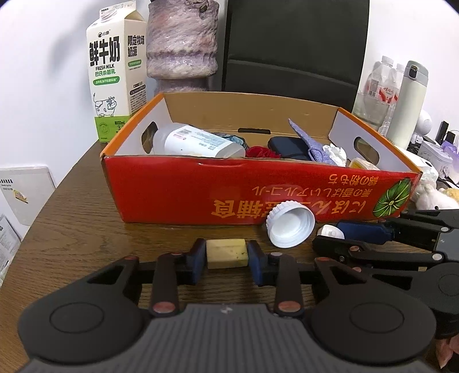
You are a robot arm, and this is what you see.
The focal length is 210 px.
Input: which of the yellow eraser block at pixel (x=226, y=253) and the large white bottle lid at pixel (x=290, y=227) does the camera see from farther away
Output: The large white bottle lid is farther.
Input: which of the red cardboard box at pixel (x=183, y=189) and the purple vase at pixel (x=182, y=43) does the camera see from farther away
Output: The purple vase is farther.
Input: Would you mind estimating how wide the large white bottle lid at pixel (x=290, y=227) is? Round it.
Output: roughly 4 cm
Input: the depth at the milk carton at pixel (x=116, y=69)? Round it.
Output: It's 24 cm away.
